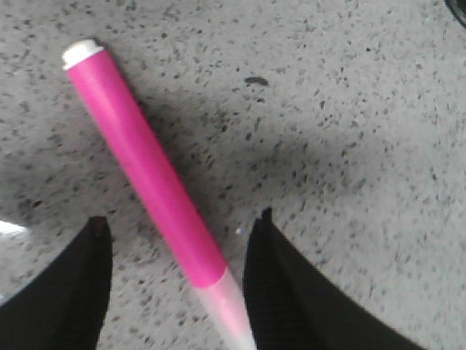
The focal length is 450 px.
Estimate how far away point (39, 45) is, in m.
0.161
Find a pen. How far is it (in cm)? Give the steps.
Position in the image: (137, 159)
Edges: (148, 213), (185, 191)
Apparent span = √((185 - 148)² + (213 - 191)²) = 43 px
Actual span ≈ 1.5 cm
Depth = focal length × actual span / apparent span = 450 × 1.5 / 43 = 15.7 cm
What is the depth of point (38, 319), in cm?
7.0
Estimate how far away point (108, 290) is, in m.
0.107
